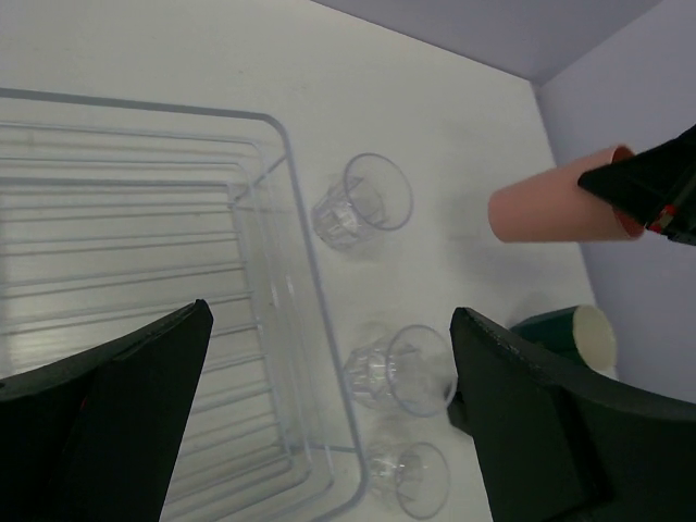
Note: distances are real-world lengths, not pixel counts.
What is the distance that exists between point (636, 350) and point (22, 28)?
0.94m

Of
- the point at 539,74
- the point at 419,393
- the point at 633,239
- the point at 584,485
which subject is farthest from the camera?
the point at 539,74

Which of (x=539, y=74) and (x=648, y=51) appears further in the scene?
(x=539, y=74)

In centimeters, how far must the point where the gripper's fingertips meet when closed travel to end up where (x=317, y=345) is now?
30.0

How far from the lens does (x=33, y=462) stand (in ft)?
0.22

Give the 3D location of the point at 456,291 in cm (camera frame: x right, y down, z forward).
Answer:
(14.6, 3.8, 56.8)

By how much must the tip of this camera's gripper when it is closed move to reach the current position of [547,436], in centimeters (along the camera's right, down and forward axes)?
(4.4, 1.5, -7.0)

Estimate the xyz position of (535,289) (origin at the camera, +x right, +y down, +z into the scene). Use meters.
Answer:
(0.295, 0.041, 0.661)

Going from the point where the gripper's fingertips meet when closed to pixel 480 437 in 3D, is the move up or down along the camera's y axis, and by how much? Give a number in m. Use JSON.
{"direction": "down", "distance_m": 0.031}

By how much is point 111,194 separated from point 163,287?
0.314 feet

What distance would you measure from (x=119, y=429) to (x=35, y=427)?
0.03 metres

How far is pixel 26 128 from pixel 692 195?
507 millimetres

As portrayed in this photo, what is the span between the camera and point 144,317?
0.36 meters

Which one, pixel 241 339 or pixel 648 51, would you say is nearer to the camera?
pixel 241 339

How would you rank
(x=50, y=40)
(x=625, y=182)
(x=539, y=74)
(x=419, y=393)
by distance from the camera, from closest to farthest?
(x=625, y=182) → (x=50, y=40) → (x=419, y=393) → (x=539, y=74)

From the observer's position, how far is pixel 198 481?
0.35 metres

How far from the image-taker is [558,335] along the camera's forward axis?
1.676 feet

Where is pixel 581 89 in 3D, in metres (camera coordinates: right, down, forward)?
(0.449, -0.333, 0.805)

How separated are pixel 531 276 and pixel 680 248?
250 mm

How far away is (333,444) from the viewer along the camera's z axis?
0.42 metres

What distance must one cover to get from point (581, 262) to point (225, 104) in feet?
2.12

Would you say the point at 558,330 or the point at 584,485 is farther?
the point at 558,330

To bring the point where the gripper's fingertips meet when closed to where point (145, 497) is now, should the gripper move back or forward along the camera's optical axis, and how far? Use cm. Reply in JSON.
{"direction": "back", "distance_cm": 4.5}

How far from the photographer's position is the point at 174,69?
44.3 centimetres

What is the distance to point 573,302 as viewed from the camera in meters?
0.71

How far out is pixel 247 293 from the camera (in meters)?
0.42

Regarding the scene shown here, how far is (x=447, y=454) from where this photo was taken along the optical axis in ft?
1.61
